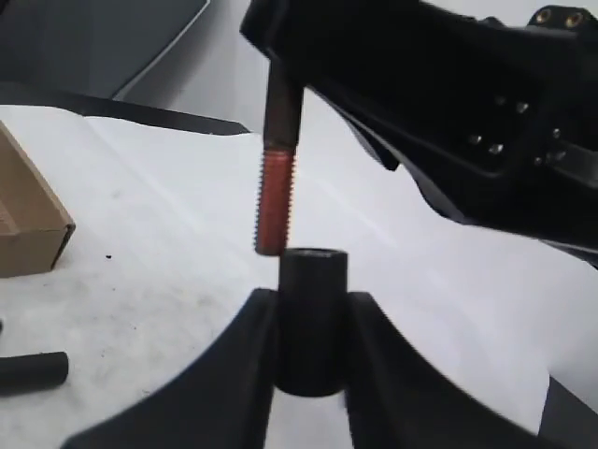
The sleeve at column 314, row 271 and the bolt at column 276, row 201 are 0.7 inches apart.
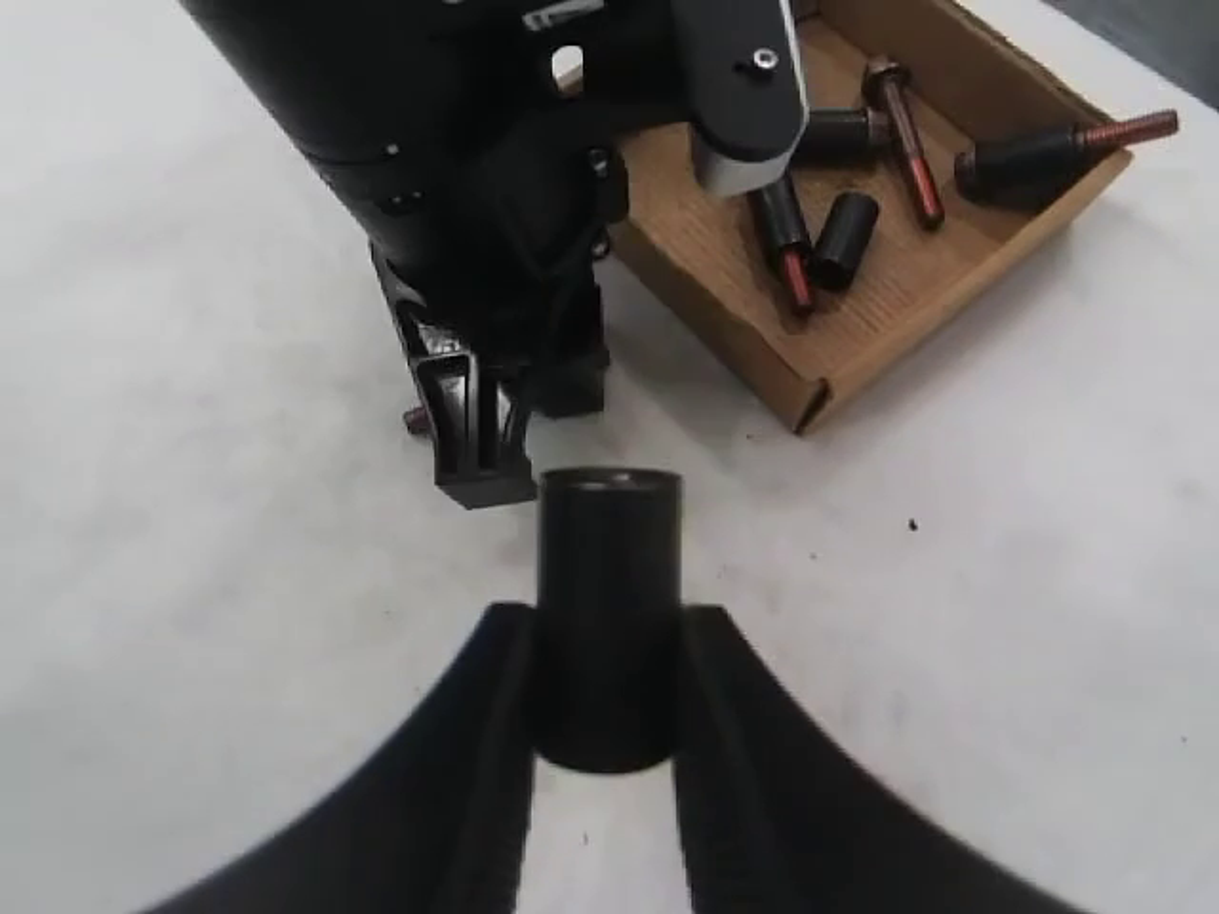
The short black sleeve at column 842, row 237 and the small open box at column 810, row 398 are 2.8 inches apart.
